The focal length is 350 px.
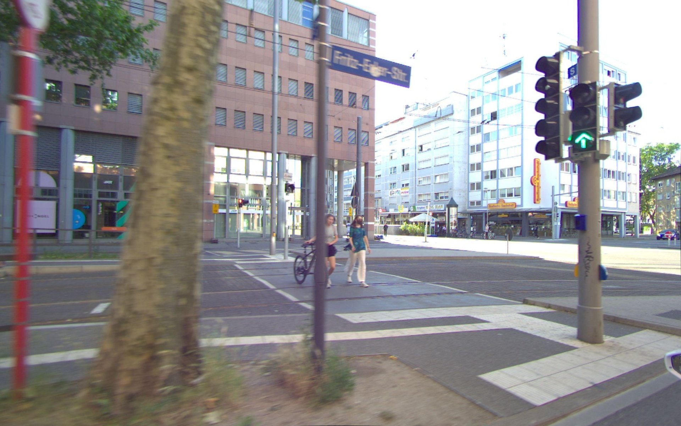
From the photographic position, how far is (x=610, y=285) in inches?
335

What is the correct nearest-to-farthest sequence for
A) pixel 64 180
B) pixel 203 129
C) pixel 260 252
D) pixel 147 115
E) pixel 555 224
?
1. pixel 147 115
2. pixel 203 129
3. pixel 260 252
4. pixel 64 180
5. pixel 555 224

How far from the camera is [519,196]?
48.1 m

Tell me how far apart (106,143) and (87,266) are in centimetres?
1559

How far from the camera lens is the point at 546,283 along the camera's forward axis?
342 inches

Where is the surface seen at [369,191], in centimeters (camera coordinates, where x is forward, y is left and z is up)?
(3195, -240, 214)

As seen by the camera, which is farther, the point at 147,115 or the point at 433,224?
the point at 433,224

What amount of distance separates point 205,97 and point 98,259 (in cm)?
1080

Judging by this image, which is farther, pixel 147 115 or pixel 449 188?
pixel 449 188

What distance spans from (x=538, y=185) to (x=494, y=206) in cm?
658

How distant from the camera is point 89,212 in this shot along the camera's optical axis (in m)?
26.4

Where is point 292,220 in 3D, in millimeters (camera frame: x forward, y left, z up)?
(29705, 4344, -437)

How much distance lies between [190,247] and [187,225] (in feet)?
0.58

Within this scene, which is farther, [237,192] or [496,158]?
[496,158]

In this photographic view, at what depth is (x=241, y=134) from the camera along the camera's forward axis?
2638cm

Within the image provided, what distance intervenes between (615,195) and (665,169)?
40.7 metres

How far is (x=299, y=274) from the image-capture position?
8.73 metres

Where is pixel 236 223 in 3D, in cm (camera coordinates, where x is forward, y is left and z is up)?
(2303, 705, -48)

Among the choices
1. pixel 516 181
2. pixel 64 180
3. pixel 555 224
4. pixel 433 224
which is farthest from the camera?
pixel 433 224

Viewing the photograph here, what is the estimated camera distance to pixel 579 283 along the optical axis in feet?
14.7

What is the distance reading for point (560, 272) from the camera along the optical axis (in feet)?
34.1

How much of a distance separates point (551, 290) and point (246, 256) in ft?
34.3

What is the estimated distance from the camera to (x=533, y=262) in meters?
13.2
